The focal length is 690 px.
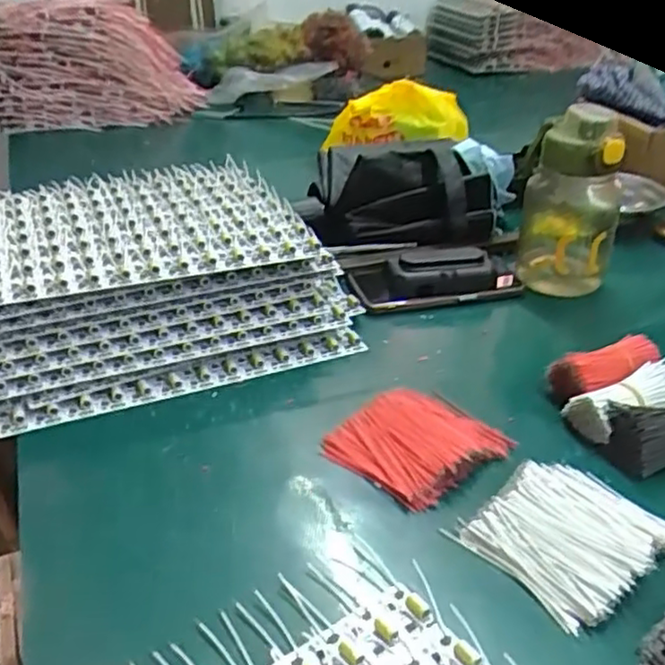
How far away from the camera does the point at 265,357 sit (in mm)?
563

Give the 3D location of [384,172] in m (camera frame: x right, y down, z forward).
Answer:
(0.053, -0.166, 0.718)

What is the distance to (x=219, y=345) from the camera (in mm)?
552

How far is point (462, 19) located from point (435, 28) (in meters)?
0.05

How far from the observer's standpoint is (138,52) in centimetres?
113.8

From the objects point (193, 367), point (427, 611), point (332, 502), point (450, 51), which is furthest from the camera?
point (450, 51)

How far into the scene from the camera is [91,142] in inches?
44.74

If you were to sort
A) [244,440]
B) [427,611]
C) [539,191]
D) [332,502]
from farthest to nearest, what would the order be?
[539,191], [244,440], [332,502], [427,611]

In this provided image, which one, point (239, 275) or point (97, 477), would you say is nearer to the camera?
point (97, 477)

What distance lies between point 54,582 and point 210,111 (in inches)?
36.61

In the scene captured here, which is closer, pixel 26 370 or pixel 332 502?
pixel 332 502

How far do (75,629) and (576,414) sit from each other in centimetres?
35.7

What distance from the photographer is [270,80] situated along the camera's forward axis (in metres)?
1.17

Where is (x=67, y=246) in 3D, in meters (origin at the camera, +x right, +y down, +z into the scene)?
(-0.220, -0.072, 0.576)

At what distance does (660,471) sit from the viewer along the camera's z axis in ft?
1.49

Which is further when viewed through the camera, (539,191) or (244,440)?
(539,191)

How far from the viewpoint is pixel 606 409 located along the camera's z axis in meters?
0.47

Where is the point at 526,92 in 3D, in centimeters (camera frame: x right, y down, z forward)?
(36.8, -45.5, 131.4)

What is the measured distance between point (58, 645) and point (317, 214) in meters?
0.52

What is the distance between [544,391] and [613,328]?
0.410 feet

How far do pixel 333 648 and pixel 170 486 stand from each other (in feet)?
0.55

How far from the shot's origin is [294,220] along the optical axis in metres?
0.62

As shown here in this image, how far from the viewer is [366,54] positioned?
1.17 metres
